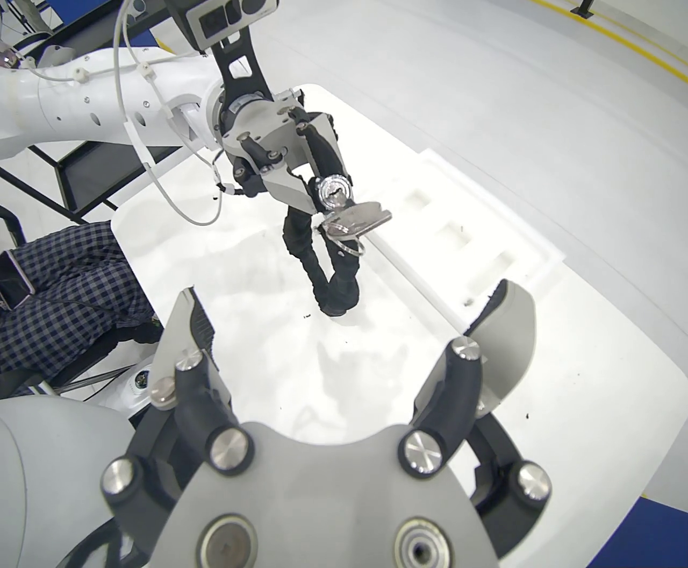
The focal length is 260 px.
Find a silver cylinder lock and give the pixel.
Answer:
(333, 193)

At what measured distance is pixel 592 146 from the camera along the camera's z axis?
114.6 centimetres

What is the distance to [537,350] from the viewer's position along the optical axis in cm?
37.9

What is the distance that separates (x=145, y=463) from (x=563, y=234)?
140.6 cm

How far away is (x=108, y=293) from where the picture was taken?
1.857ft

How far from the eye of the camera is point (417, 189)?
1.533ft

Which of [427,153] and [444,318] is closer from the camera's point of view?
[444,318]

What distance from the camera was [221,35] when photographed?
6.30 inches

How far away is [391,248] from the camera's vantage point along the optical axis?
42.5 cm

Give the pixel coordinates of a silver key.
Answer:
(359, 219)

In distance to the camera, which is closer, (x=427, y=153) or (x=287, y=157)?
(x=287, y=157)

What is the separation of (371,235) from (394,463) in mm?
411

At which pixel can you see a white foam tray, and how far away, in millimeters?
(484, 242), 420 millimeters

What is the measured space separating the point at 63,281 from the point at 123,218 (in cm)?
23.3

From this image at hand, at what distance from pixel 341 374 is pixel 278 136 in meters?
0.337

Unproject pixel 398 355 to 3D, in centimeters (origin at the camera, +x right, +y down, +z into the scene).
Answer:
(10.0, 13.1, 39.9)

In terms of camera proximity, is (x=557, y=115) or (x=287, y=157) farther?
(x=557, y=115)

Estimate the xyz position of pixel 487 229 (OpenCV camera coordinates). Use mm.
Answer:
(263, -74, 427)

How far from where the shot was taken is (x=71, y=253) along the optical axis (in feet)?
1.914

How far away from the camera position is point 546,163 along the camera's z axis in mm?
1137
